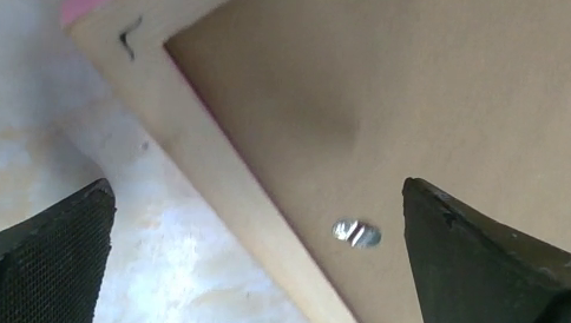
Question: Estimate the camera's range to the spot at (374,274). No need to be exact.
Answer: 22 centimetres or so.

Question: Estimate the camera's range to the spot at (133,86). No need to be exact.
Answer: 13 centimetres or so.

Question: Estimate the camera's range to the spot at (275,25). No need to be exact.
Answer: 14 centimetres or so.

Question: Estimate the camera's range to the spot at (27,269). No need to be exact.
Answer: 9 centimetres or so.

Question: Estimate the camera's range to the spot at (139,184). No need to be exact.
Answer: 15 centimetres or so.

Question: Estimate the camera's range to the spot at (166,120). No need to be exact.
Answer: 14 centimetres or so.

